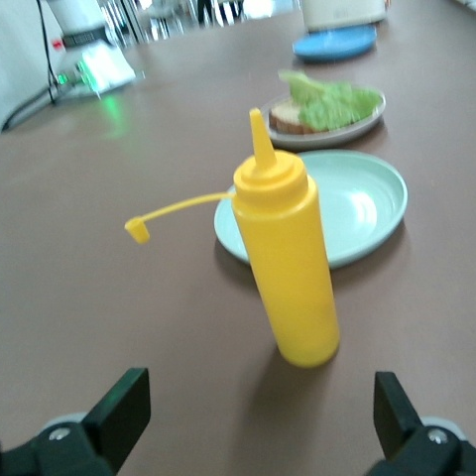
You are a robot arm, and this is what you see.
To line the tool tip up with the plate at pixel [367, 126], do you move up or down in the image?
up
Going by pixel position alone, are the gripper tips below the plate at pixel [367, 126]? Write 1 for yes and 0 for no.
1
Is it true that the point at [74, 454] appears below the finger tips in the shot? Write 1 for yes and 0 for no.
1
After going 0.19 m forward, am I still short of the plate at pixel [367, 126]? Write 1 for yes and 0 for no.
1
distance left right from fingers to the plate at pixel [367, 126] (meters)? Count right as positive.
+0.119
